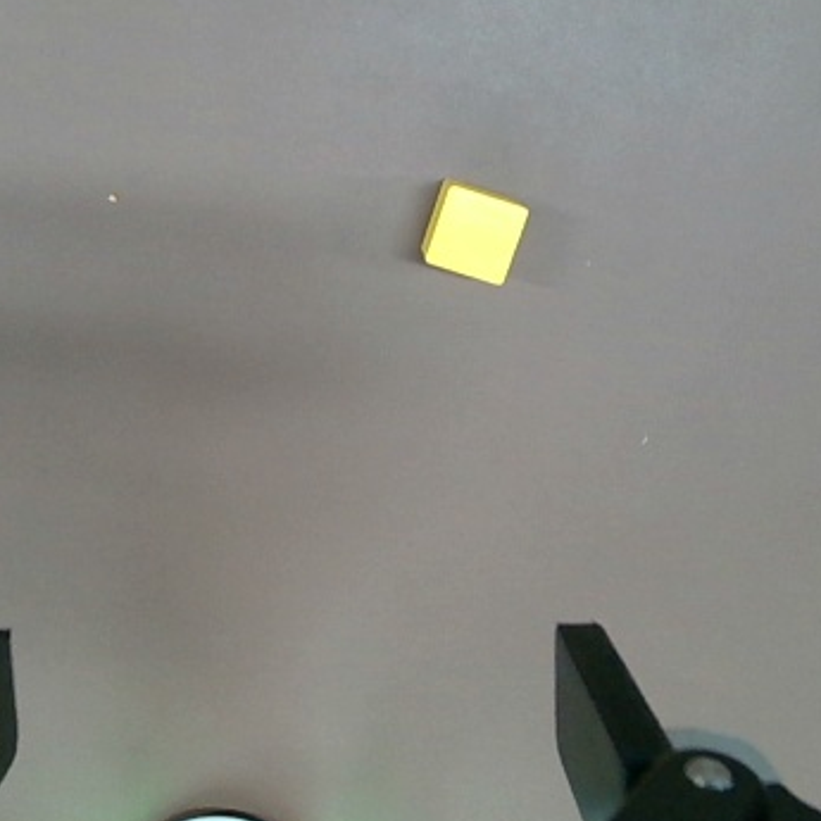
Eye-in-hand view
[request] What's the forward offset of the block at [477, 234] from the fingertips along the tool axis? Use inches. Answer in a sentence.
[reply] Moving straight along its axis, the tool tip reaches the level of the block at [477, 234] after 15.5 inches.
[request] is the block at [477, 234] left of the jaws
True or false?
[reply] False
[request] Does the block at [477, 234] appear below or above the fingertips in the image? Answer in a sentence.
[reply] In the image, the block at [477, 234] is above the fingertips.
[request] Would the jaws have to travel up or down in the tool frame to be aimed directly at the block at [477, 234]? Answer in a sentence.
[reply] In the gripper's frame, pointing straight at the block at [477, 234] requires the gripper to move up.
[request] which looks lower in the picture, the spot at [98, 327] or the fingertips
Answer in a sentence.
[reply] In the picture, the fingertips appear lower than the spot at [98, 327].
